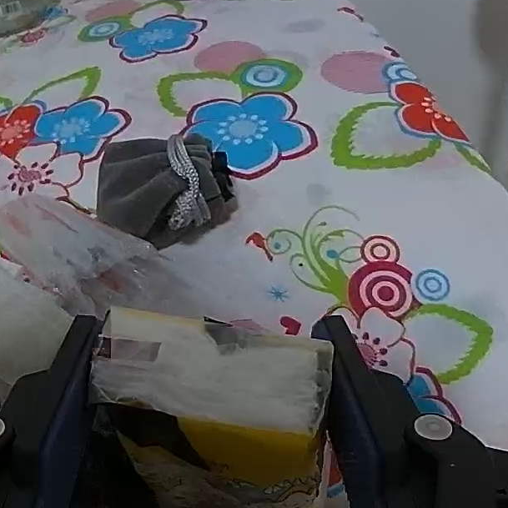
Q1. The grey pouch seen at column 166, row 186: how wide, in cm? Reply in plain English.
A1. Just about 6.2 centimetres.

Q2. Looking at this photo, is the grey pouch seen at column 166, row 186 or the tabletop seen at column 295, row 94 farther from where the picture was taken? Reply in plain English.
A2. That would be the tabletop.

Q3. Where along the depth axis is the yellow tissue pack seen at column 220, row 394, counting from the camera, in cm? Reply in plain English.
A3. That's 9.0 centimetres.

